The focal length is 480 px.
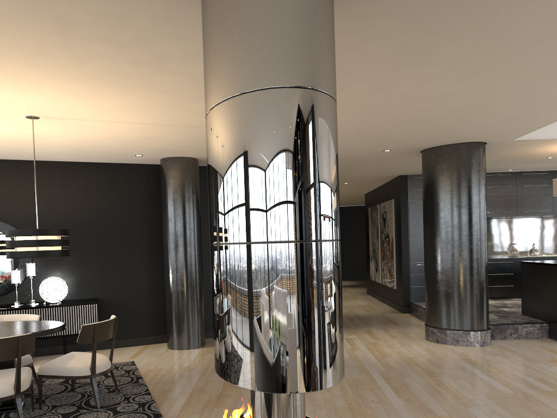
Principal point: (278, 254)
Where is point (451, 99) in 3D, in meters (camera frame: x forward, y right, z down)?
(4.39, 1.58, -1.42)

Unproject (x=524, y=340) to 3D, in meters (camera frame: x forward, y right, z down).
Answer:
(6.75, 3.46, 1.20)

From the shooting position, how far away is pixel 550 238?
1018 centimetres

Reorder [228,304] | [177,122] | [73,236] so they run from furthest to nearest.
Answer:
[73,236], [177,122], [228,304]

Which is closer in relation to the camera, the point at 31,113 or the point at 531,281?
the point at 31,113

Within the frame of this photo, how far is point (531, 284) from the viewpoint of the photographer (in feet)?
23.8

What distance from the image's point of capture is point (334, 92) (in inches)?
79.5

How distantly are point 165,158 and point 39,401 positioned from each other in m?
3.67

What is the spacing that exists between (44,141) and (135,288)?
2530 millimetres

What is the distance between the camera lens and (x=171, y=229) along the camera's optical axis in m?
6.80

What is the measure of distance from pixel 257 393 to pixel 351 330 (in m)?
5.86

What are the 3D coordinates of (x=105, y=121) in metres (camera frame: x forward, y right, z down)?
(4.74, -1.70, -1.32)

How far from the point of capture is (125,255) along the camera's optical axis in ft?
23.5

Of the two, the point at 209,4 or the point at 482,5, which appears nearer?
the point at 209,4

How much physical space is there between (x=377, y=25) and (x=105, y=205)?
5.28 meters

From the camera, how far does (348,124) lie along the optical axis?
204 inches

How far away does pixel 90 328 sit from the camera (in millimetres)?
4349

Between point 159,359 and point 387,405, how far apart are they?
3244mm

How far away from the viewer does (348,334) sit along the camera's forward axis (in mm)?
7579

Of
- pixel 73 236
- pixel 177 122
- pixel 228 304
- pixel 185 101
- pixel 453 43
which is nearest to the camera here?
pixel 228 304

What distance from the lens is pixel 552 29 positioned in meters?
2.95

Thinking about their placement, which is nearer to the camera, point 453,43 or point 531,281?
point 453,43

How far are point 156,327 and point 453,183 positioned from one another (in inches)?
189
